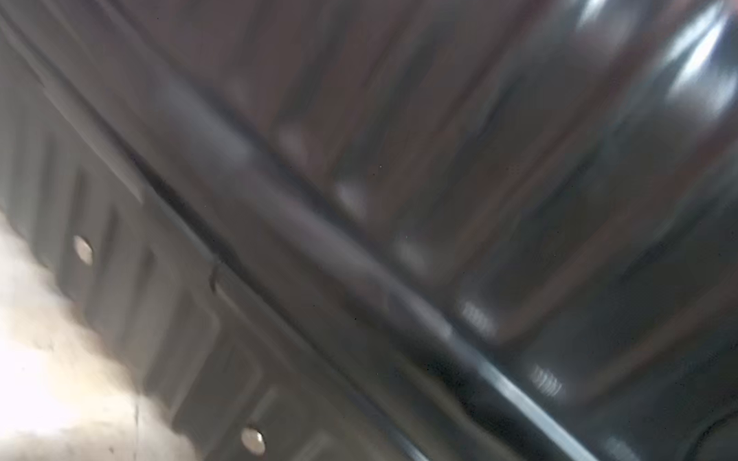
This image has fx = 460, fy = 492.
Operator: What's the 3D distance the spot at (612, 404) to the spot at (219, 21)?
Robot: As the crow flies, the spot at (612, 404) to the spot at (219, 21) is 122 mm.
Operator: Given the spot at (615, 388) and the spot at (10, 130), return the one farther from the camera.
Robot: Depth comparison of the spot at (615, 388) and the spot at (10, 130): the farther is the spot at (10, 130).
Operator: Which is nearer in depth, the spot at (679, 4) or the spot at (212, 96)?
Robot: Measured from the camera, the closer of the spot at (679, 4) and the spot at (212, 96) is the spot at (679, 4).
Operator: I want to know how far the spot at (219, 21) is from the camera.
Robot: The camera's distance to the spot at (219, 21) comes out to 114 mm.
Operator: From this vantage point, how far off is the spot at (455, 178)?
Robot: The depth of the spot at (455, 178) is 105 mm.
